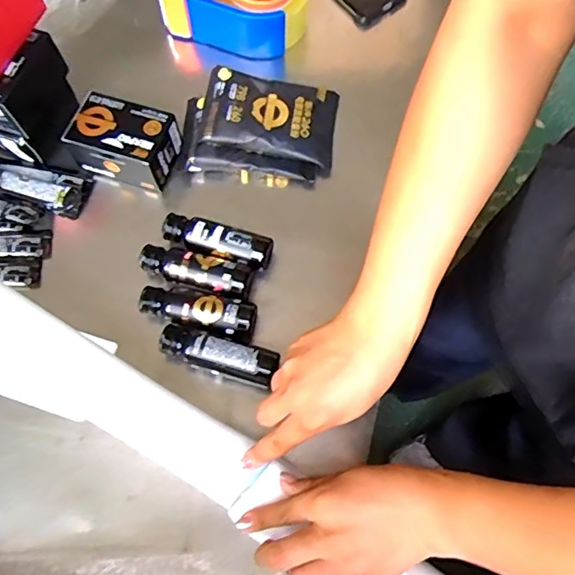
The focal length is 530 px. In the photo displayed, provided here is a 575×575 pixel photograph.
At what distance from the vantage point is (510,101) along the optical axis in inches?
13.22

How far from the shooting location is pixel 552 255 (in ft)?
1.416

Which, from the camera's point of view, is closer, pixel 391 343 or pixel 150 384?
pixel 391 343

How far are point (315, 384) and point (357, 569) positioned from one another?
0.448ft

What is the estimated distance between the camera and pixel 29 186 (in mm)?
573

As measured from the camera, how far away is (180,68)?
662mm

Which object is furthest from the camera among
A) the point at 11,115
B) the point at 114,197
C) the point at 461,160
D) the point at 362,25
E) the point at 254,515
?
the point at 362,25

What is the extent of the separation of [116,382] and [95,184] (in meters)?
0.234

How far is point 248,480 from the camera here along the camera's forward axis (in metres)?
0.452

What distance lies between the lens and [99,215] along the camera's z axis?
22.91 inches

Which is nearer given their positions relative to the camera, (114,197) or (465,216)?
(465,216)

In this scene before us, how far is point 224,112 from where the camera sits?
1.832ft

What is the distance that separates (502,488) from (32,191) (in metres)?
0.525

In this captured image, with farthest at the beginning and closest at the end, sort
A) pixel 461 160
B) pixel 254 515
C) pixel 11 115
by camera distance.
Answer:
pixel 11 115
pixel 254 515
pixel 461 160

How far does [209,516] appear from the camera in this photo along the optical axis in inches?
18.24

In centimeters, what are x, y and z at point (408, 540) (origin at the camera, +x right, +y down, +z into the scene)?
(8.4, 17.7, 37.3)

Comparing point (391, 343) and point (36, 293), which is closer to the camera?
point (391, 343)

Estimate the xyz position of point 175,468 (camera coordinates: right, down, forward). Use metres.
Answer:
(-0.099, 0.160, 0.474)

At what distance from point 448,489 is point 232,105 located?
1.368 ft

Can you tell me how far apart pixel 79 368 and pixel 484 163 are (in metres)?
0.374

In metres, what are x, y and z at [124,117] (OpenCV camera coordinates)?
(-0.168, -0.175, 0.550)

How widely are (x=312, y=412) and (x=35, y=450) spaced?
273 millimetres

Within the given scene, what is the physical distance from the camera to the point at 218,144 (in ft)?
1.840
